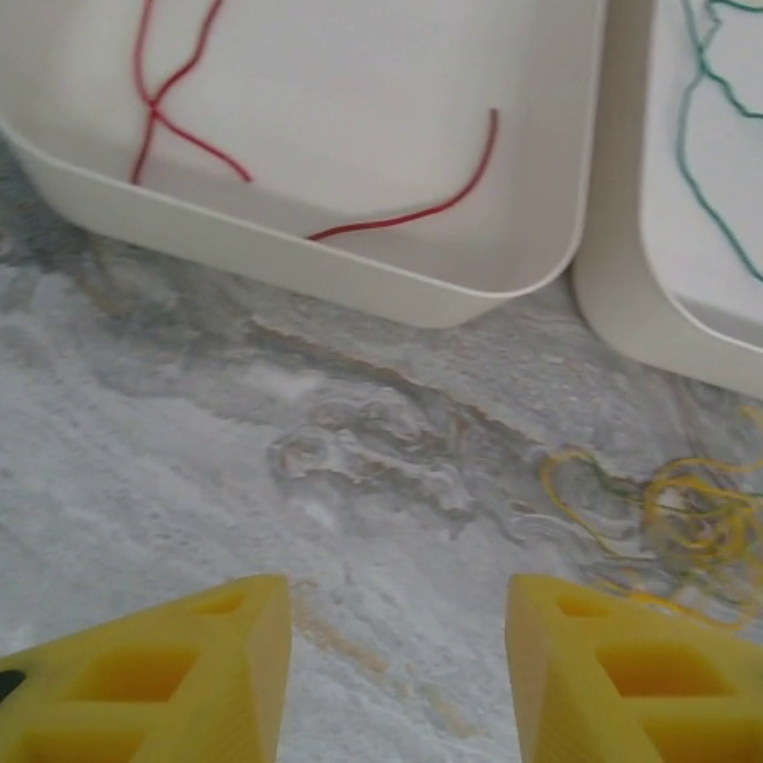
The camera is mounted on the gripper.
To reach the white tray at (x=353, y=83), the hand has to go left.
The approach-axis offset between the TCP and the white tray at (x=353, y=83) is 32 centimetres.
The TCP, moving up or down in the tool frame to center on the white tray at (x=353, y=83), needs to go 6 centimetres up.
